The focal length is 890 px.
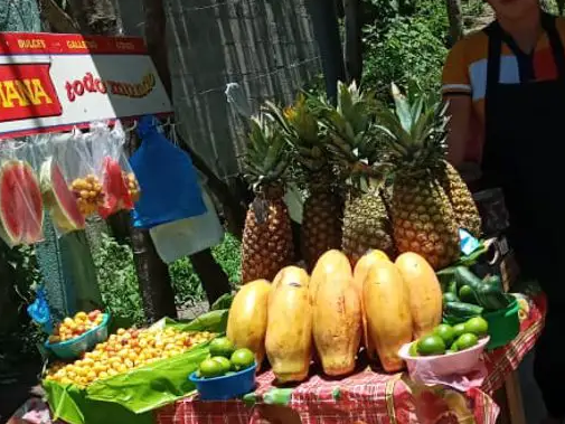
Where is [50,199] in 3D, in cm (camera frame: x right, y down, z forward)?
(-75, -4, 288)

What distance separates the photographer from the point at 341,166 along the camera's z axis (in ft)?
9.41

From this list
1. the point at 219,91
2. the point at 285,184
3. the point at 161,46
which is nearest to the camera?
the point at 285,184

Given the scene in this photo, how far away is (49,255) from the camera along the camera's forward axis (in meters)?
3.12

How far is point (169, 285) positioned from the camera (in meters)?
3.84

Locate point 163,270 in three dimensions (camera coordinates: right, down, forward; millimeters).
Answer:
(-506, 248, 3800)

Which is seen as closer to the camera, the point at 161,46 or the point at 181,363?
the point at 181,363

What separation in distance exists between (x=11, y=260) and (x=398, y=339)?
162 inches

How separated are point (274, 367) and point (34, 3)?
6.01 ft

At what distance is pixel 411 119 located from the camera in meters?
2.69

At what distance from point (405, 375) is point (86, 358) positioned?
107cm

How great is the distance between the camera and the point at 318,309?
2.54 metres

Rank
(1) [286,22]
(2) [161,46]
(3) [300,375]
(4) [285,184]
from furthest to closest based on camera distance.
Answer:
(1) [286,22] → (2) [161,46] → (4) [285,184] → (3) [300,375]

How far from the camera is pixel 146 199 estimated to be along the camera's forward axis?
3.31 meters

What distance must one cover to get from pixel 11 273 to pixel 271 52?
4.53 m

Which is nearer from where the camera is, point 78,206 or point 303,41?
point 78,206

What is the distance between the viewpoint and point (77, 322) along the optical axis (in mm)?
2996

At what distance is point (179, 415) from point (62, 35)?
4.46ft

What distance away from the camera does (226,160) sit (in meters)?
8.16

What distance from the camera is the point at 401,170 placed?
2.71 metres

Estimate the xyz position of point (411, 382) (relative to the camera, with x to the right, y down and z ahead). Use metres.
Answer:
(0.34, 0.45, 2.35)

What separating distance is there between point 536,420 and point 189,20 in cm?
535

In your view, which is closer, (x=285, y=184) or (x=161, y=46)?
(x=285, y=184)
